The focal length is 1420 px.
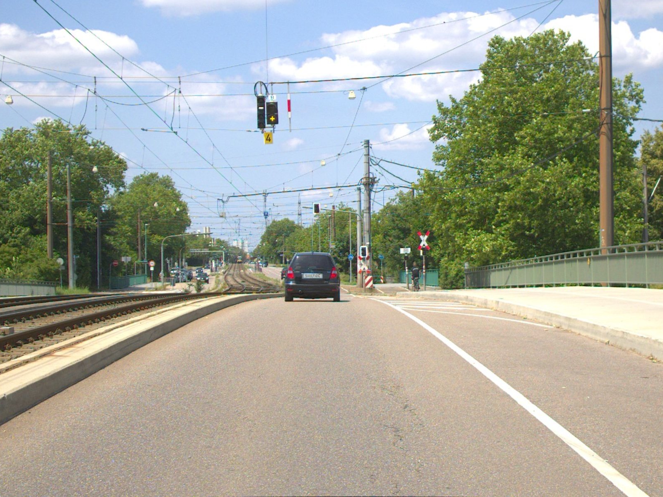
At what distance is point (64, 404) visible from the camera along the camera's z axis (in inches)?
495

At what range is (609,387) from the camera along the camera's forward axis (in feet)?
46.2

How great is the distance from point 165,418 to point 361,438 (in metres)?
1.86

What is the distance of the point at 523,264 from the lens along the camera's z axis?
7403 cm

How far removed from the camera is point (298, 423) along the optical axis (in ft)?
37.1

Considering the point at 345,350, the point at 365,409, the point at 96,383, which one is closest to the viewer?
the point at 365,409

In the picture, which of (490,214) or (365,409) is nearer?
(365,409)

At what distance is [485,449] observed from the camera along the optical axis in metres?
10.0

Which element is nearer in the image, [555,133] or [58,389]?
[58,389]

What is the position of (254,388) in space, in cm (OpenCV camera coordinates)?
(-77, 138, 1410)

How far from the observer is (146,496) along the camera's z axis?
26.8 ft

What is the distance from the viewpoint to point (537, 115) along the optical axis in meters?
76.5

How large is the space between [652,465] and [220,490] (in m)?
2.91

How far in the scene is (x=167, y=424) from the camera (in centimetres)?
1128

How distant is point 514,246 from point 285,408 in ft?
207

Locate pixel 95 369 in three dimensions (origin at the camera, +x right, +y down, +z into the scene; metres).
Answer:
(-2.48, 1.26, 14.93)

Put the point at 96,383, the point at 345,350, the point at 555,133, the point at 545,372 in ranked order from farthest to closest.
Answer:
1. the point at 555,133
2. the point at 345,350
3. the point at 545,372
4. the point at 96,383

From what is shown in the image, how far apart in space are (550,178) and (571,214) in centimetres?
243

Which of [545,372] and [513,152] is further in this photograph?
[513,152]

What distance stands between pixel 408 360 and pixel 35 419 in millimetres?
6683

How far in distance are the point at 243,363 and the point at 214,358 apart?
973mm

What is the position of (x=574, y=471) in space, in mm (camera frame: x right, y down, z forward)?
(1548, 1413, 9033)

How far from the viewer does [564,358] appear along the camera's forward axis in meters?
17.7
